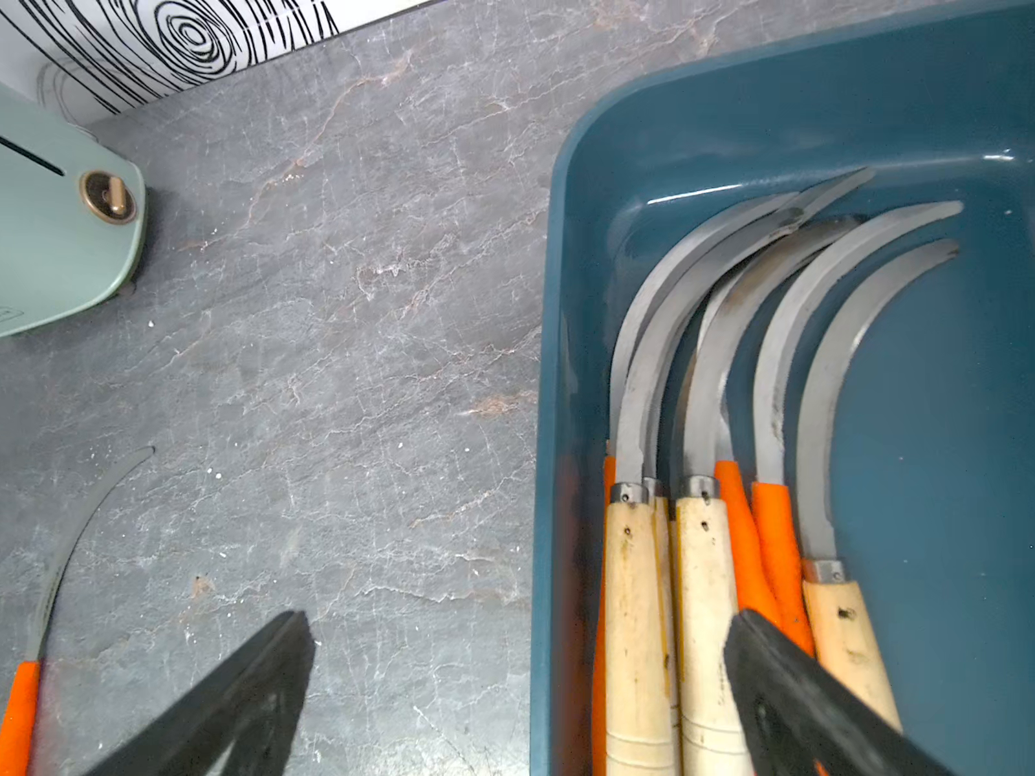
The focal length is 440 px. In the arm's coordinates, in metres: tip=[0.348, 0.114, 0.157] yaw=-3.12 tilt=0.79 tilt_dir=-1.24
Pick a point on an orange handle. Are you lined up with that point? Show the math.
Orange handle: at (770, 496)
Spot straight below the gripper: (597, 574)
Offset right in the picture ≈ 0.080 m
Offset up in the picture ≈ 0.034 m
Picture right, in the arm's axes = (cos(yaw), sin(yaw)) = (cos(-3.12), sin(-3.12)) = (-1.000, -0.022)
Picture up, in the arm's axes = (-sin(yaw), cos(yaw)) = (0.022, -1.000)
Move = offset right * picture right + offset up * picture up = 0.080 * (-1.000, -0.022) + 0.034 * (0.022, -1.000) = (-0.079, -0.036) m
Goal = tip + move = (0.348, 0.114) + (-0.079, -0.036) = (0.269, 0.078) m
Distance to move = sqrt((-0.079)^2 + (-0.036)^2) = 0.087 m
Lined up (within 0.02 m)? 0.087 >= 0.02, so no
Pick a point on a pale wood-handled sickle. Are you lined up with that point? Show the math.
Pale wood-handled sickle: at (843, 632)
Spot straight below the gripper: (597, 574)
Offset right in the picture ≈ 0.099 m
Offset up in the picture ≈ -0.015 m
Picture right, in the arm's axes = (cos(yaw), sin(yaw)) = (cos(-3.12), sin(-3.12)) = (-1.000, -0.022)
Picture up, in the arm's axes = (-sin(yaw), cos(yaw)) = (0.022, -1.000)
Move = offset right * picture right + offset up * picture up = 0.099 * (-1.000, -0.022) + (-0.015) * (0.022, -1.000) = (-0.099, 0.013) m
Goal = tip + move = (0.348, 0.114) + (-0.099, 0.013) = (0.249, 0.127) m
Distance to move = sqrt((-0.099)^2 + 0.013^2) = 0.100 m
Lined up (within 0.02 m)? 0.100 >= 0.02, so no
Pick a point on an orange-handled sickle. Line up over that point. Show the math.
Orange-handled sickle: at (20, 720)
Spot straight below the gripper: (597, 574)
Offset right in the picture ≈ -0.412 m
Offset up in the picture ≈ -0.108 m
Picture right, in the arm's axes = (cos(yaw), sin(yaw)) = (cos(-3.12), sin(-3.12)) = (-1.000, -0.022)
Picture up, in the arm's axes = (-sin(yaw), cos(yaw)) = (0.022, -1.000)
Move = offset right * picture right + offset up * picture up = -0.412 * (-1.000, -0.022) + (-0.108) * (0.022, -1.000) = (0.410, 0.117) m
Goal = tip + move = (0.348, 0.114) + (0.410, 0.117) = (0.758, 0.231) m
Distance to move = sqrt(0.410^2 + 0.117^2) = 0.426 m
Lined up before the move (within 0.02 m)? 0.426 >= 0.02, so no
